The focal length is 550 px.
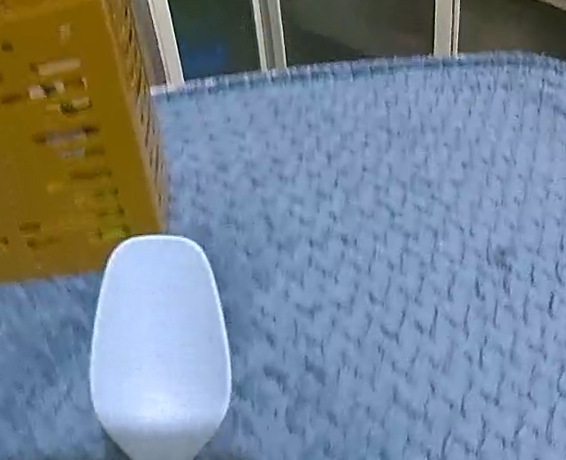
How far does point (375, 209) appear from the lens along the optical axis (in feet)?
0.902

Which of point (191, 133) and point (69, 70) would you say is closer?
point (69, 70)

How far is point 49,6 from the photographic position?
169mm

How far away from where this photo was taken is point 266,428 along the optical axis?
0.183 metres

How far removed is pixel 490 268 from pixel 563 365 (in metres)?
0.059

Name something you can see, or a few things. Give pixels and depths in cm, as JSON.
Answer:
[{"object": "towel", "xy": [512, 332], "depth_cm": 21.6}, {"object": "pale blue spoon", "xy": [163, 341], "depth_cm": 12.0}]

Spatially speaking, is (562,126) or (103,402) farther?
(562,126)

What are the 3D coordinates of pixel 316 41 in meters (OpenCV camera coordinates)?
(0.099, -0.470, 1.304)

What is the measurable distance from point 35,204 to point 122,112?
0.059 m

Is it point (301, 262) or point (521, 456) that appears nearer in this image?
point (521, 456)

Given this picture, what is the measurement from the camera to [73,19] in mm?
172

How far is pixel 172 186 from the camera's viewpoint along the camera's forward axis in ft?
0.967

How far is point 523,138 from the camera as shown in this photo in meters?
0.332

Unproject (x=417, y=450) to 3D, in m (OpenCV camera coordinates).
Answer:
(0.050, 0.074, 0.177)

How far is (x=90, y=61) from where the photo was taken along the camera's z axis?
0.184 metres

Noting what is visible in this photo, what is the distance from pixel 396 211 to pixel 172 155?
0.135m

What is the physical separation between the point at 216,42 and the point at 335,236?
45.82 inches

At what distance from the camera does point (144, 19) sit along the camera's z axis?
1160mm
